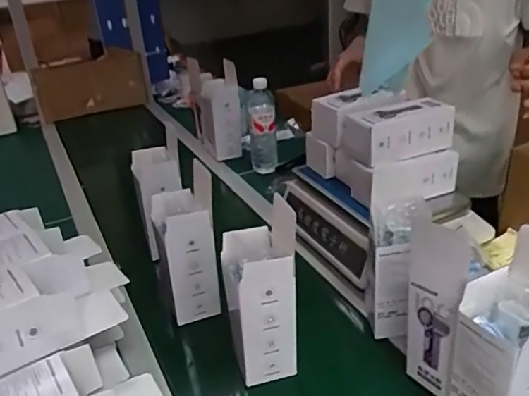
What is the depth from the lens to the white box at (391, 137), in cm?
84.1
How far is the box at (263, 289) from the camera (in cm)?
66.2
